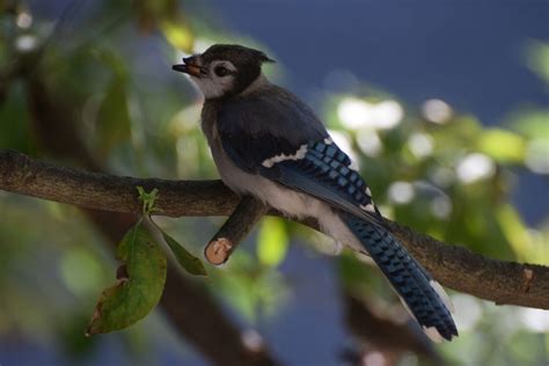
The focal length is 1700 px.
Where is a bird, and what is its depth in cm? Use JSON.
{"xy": [302, 171], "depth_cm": 113.9}
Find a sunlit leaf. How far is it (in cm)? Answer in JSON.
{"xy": [132, 284], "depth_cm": 95.3}
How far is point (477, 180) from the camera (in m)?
1.221
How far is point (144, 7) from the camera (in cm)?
125.8
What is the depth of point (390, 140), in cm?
121.1
